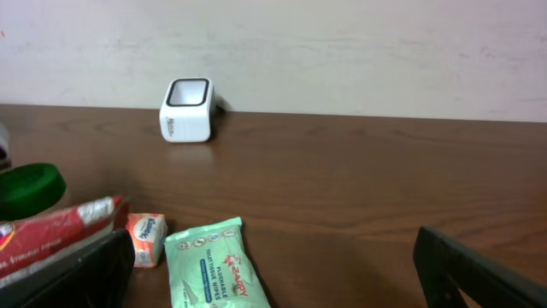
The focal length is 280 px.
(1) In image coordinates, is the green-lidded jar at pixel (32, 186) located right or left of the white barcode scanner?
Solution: left
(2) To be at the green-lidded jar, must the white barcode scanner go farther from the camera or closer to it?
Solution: closer
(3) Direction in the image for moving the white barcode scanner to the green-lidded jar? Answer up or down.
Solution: down
